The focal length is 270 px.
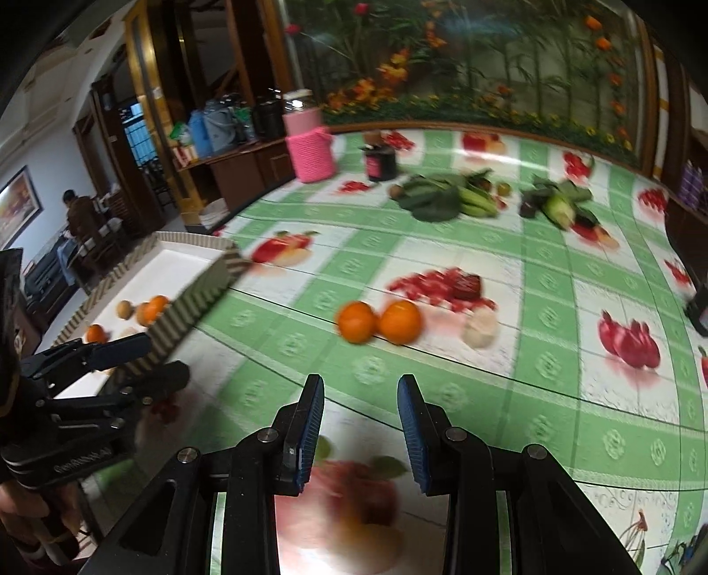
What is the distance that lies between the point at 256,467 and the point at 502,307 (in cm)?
21.5

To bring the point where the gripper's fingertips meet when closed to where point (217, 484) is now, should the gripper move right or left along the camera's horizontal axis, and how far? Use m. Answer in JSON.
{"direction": "left", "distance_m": 0.041}

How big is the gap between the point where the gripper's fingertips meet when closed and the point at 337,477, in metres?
0.060

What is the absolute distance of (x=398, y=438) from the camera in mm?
151

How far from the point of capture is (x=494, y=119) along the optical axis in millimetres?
845

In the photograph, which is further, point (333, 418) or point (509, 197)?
point (509, 197)

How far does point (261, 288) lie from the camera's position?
0.894 ft

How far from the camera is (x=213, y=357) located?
217mm

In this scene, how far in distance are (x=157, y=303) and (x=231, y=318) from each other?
86 millimetres

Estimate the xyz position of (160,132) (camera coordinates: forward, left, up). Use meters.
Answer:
(1.326, 1.496, 1.400)

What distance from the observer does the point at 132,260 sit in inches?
12.57

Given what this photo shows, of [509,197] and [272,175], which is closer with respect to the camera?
[509,197]

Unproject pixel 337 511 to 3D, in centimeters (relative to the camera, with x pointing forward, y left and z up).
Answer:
(12.4, 1.0, -11.0)

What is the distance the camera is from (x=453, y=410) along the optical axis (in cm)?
15.9

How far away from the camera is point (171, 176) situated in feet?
5.420

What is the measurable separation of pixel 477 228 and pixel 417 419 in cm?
27.8

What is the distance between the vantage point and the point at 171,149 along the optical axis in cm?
140.8

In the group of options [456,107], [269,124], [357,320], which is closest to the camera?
[357,320]

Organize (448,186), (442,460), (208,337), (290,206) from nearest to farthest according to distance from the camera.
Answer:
(442,460), (208,337), (448,186), (290,206)

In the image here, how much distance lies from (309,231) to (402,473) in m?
0.297

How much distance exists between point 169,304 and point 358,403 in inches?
7.53

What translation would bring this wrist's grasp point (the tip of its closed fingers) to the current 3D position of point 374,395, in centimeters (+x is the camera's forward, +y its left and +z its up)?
(4.6, -1.1, -1.7)

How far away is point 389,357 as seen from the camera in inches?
7.65

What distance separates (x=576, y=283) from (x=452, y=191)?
0.182 metres

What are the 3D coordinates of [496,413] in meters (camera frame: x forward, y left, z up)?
(0.151, -0.090, -0.063)

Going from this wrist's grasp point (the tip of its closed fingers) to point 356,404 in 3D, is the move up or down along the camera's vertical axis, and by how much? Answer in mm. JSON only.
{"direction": "down", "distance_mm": 22}

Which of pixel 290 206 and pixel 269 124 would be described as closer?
pixel 290 206
